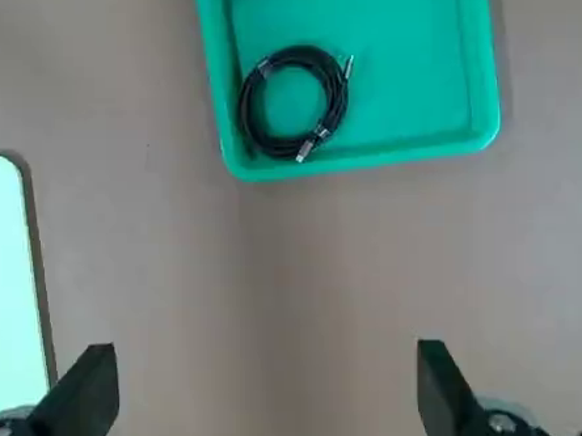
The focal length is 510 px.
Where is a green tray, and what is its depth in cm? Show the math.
Position in the image: (395, 0)
Edges: (210, 73), (491, 33)
Size in pixels = sqrt((491 - 210)^2 + (73 - 33)^2) = 284 px
Real size: about 33.2 cm
Distance from the camera = focal length * real size / size in pixels = 510 * 33.2 / 284 = 59.6 cm
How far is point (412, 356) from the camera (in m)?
0.66
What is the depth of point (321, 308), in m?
0.66
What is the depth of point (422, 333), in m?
0.65
